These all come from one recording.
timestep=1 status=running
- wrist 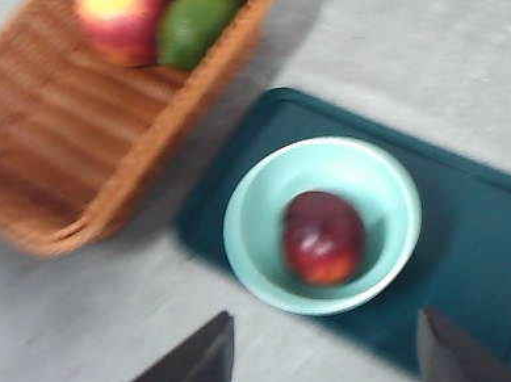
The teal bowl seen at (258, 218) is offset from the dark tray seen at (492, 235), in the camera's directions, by 162 millimeters left, 12 millimeters up and 5 millimeters back.
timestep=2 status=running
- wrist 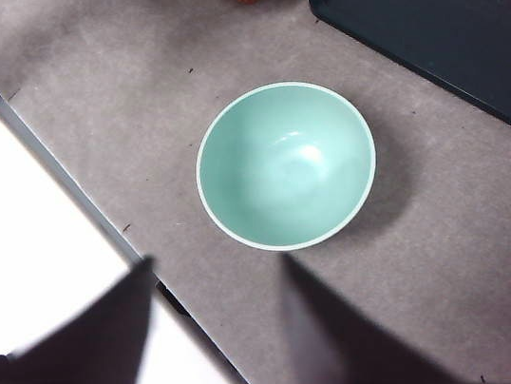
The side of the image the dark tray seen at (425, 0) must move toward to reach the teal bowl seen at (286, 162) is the left.
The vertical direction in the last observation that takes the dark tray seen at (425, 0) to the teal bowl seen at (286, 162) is down.
